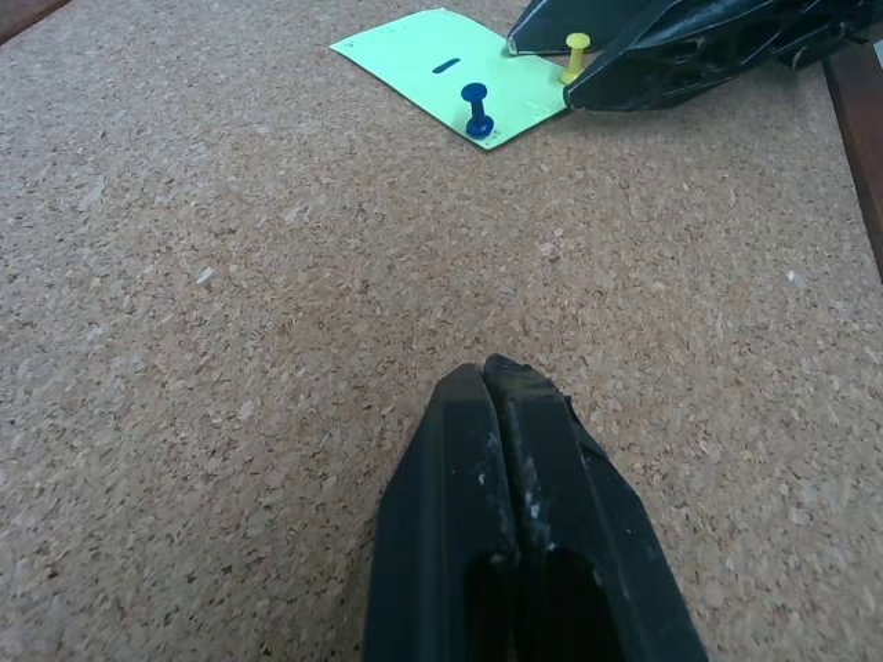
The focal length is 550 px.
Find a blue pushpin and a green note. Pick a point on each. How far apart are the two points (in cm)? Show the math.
Blue pushpin: pixel (479, 127), depth ≈ 15.0 cm
Green note: pixel (403, 51), depth ≈ 17.8 cm
Gap in the image plane ≈ 4.3 cm
Depth gap = 17.8 − 15.0 = 2.8 cm
Straight-line distance = √(gap in the image plane² + depth gap²) = √(4.3² + 2.8²) = 5.1 cm
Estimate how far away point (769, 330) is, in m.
0.118
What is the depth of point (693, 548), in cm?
9.1
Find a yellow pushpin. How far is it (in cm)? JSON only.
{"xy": [577, 42], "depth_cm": 16.4}
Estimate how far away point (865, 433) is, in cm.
10.5
